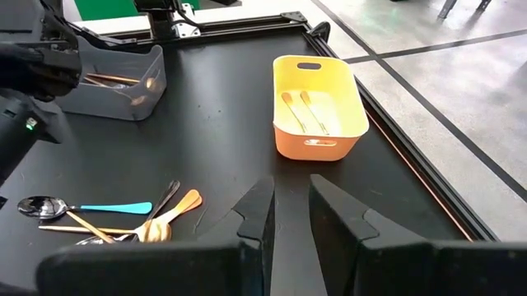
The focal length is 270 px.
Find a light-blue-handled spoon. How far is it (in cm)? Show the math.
Location: (44, 208)
Opposite edges: (18, 207), (151, 207)
Size in pixels = 151 − 18 = 133 px
Actual size ≈ 18.2 cm
Distance from the camera = focal length × actual size / size in pixels = 270 × 18.2 / 133 = 36.9 cm
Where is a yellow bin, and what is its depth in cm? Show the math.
Location: (321, 124)
Opposite edges: (274, 108), (363, 108)
Size in pixels = 363 − 274 = 89 px
Actual size ≈ 16.7 cm
Distance from the camera = focal length × actual size / size in pixels = 270 × 16.7 / 89 = 50.7 cm
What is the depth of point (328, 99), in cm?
55.8
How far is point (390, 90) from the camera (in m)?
1.84
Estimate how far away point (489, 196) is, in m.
1.32
